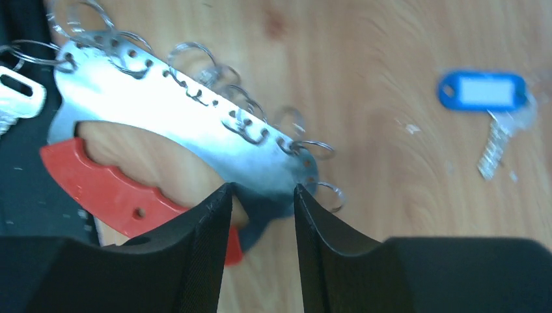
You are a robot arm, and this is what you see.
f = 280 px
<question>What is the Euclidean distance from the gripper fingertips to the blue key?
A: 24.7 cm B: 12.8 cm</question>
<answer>B</answer>
